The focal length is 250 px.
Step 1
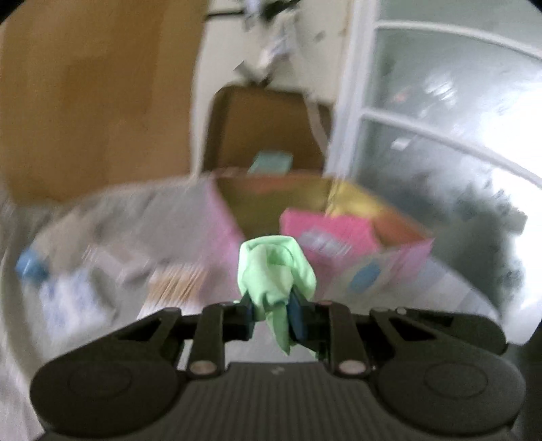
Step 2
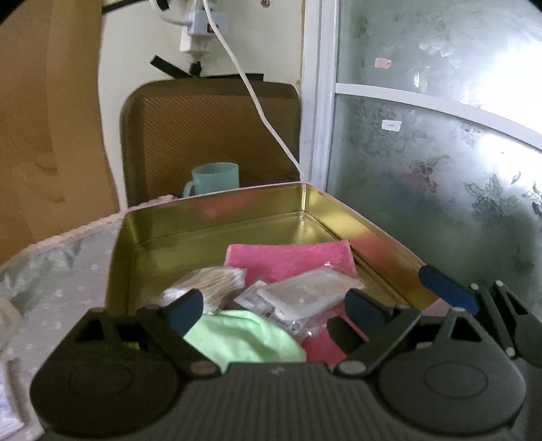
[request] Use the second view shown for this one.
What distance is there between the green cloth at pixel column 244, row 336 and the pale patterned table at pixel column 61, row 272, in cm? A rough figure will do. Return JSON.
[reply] {"answer_cm": 33}
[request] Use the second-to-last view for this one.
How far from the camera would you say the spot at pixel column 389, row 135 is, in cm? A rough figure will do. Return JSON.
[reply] {"answer_cm": 56}
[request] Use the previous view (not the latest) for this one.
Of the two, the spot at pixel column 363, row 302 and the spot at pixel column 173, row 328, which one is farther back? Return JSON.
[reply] {"answer": "spot at pixel column 363, row 302"}
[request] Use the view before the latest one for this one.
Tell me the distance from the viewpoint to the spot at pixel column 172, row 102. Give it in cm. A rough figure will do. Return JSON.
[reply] {"answer_cm": 40}
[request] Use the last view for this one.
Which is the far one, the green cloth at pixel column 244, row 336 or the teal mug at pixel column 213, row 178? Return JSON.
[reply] {"answer": "teal mug"}
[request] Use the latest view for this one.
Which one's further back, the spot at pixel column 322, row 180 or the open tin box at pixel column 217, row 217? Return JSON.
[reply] {"answer": "spot at pixel column 322, row 180"}
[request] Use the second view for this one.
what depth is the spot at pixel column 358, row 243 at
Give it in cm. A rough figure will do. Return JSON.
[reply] {"answer_cm": 33}
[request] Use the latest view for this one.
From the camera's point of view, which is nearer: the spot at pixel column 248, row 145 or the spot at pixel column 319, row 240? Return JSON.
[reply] {"answer": "spot at pixel column 319, row 240"}
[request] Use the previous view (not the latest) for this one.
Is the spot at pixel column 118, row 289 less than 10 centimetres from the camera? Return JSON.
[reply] {"answer": false}
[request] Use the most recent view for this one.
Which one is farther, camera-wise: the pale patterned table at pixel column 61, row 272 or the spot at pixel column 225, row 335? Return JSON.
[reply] {"answer": "pale patterned table at pixel column 61, row 272"}
